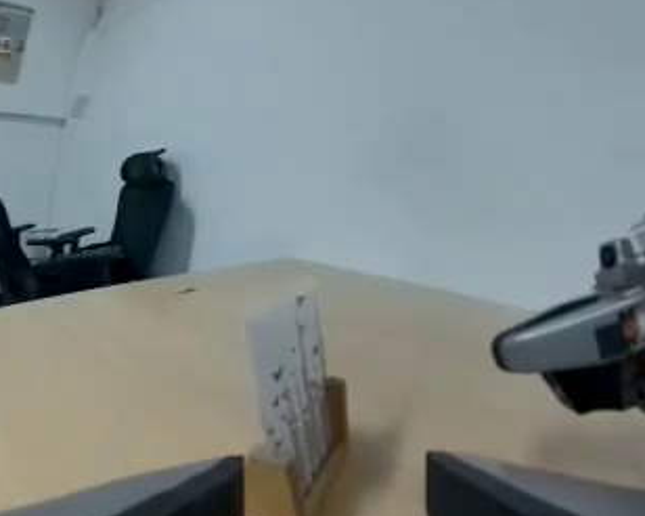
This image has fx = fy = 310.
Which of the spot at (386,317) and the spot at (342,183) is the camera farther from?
the spot at (342,183)

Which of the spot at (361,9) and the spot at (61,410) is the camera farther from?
the spot at (361,9)

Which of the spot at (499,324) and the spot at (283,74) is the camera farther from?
the spot at (283,74)

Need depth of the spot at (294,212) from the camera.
roughly 44.6 inches

